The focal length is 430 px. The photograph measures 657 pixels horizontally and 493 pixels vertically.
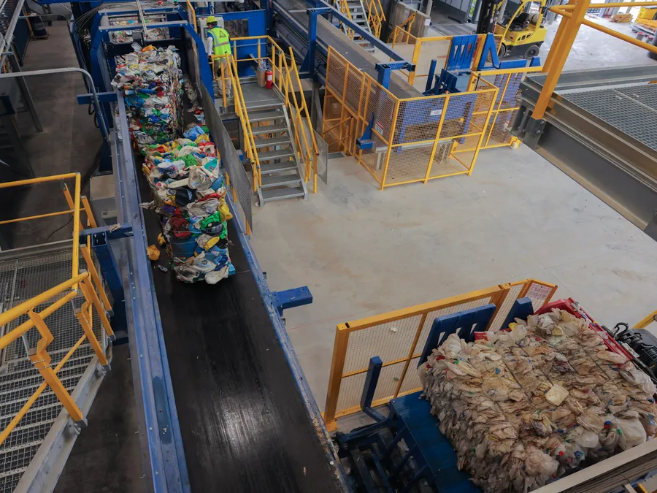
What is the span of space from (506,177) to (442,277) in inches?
161

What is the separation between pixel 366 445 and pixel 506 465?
81.0 inches

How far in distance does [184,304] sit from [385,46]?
23.2 ft

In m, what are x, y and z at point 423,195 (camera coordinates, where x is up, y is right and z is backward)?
(1.16, 2.16, -9.55)

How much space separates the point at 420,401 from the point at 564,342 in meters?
1.60

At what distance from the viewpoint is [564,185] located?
1003 cm

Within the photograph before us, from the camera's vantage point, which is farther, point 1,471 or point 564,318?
point 564,318

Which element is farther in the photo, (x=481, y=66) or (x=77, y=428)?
(x=481, y=66)

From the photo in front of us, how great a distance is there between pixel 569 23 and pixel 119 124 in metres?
6.61

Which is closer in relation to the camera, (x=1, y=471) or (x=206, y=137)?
(x=1, y=471)

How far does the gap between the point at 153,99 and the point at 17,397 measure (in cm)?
512

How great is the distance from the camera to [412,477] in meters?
4.64

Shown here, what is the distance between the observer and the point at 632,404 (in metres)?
3.60

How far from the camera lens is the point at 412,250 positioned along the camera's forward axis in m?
8.22

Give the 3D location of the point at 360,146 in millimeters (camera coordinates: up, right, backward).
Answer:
(2220, 746, -9486)

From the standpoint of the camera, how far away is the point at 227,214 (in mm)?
5224

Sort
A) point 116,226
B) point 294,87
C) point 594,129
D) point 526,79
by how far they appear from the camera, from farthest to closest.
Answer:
point 294,87 > point 116,226 > point 526,79 > point 594,129

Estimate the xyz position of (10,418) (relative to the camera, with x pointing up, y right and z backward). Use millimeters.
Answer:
(-1370, -2520, -3670)

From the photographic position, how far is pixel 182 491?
3535mm

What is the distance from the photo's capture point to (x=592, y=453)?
356 centimetres

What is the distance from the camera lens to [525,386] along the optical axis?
3.87 meters

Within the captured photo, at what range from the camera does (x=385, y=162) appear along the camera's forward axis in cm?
929

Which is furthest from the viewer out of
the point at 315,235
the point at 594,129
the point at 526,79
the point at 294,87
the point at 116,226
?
the point at 294,87
